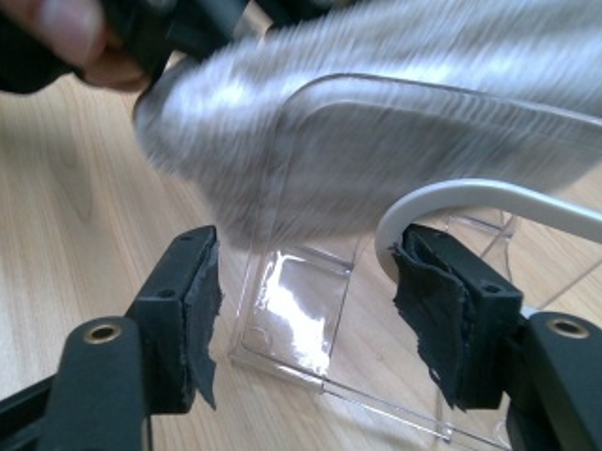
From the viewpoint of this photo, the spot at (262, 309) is 21 centimeters away.
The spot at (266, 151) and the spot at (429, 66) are 5 centimeters apart.
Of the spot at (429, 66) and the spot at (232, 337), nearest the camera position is the spot at (429, 66).
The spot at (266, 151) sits 11 centimeters from the camera.
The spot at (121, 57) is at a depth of 12 centimeters.
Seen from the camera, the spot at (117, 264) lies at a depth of 21 centimeters.
